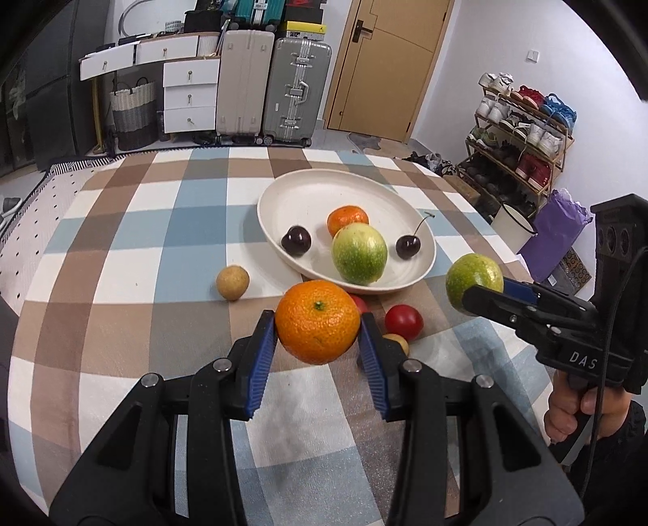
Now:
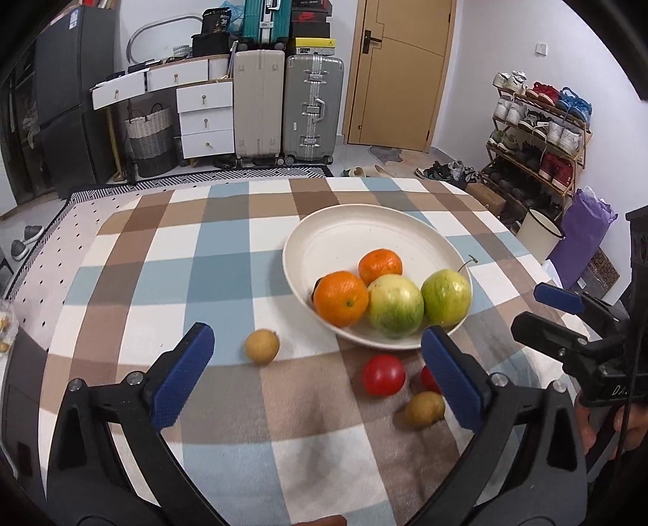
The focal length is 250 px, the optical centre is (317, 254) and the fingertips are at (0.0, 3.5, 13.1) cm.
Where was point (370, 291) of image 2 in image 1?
[336, 236]
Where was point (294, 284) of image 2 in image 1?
[267, 230]
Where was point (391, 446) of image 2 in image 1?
[356, 388]
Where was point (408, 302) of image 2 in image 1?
[371, 246]
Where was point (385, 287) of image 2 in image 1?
[351, 230]
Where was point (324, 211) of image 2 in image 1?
[299, 173]
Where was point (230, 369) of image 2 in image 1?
[199, 305]
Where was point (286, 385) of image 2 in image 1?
[253, 321]
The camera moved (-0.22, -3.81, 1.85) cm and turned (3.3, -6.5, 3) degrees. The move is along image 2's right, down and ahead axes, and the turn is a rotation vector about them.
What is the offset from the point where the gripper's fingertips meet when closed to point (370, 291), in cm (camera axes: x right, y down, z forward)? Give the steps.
Match in image 1: (336, 236)
Lens distortion: small
With the camera's turn undone = (336, 236) rotated by (-3.3, 6.5, -3) degrees = (364, 249)
Shift in y = 249 - 291 = -42 px
Pixels from centre = 249 - 254 = -5 px
Depth = (focal length · move down - pixels from centre · move ahead) / shift = (250 · (-3.81) - (-5) · 1.85) / (-42) = (-952.5 - (-9.25)) / (-42) = -943.25 / (-42) = 22.5 cm
Right of the camera ≈ 4.9 cm
Down from the camera ≈ 3.5 cm
Offset = (right, down, depth) - fingertips = (4.9, 3.5, 22.5) - (0.0, 3.5, 13.1) = (4.9, 0.0, 9.4) cm
If I closed now, would that point be between the fingertips? no
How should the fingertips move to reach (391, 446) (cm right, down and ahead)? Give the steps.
Match in image 1: (356, 388)
Lens distortion: too large to triangulate
Depth ≈ 14.9 cm
Right of the camera ≈ 5.9 cm
Down from the camera ≈ 15.4 cm
Offset = (right, down, depth) - fingertips = (5.9, 15.4, 14.9) - (0.0, 3.5, 13.1) = (5.9, 11.9, 1.8) cm
If I closed now, would that point be between the fingertips? no
